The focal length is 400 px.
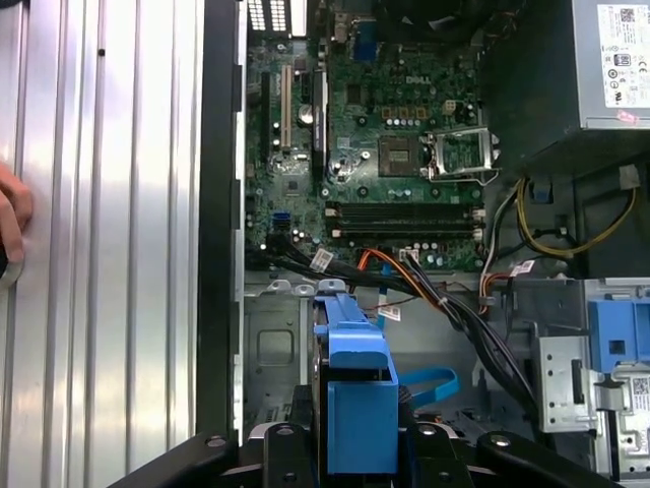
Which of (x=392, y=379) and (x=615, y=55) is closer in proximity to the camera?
(x=392, y=379)

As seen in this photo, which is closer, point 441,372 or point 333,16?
point 441,372

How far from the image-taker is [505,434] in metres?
0.115

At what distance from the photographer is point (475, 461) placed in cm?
11.4

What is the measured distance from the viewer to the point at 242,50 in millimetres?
262

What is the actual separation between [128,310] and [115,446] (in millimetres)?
133

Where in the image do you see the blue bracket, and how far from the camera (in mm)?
(355, 376), 122 mm

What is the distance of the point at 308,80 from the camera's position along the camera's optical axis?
0.412 meters

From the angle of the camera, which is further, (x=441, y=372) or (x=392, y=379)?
(x=441, y=372)

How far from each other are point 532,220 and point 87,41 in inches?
20.44

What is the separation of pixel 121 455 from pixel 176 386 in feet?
0.274

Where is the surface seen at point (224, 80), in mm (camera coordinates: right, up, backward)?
(-62, 107, -254)

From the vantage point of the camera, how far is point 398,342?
1.376ft

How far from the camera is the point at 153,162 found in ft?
1.386

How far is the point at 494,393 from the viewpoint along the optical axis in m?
0.397

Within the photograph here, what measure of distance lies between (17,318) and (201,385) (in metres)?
0.286

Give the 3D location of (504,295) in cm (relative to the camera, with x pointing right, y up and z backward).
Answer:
(16.3, -4.1, -36.2)

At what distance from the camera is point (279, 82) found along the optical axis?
0.417 metres
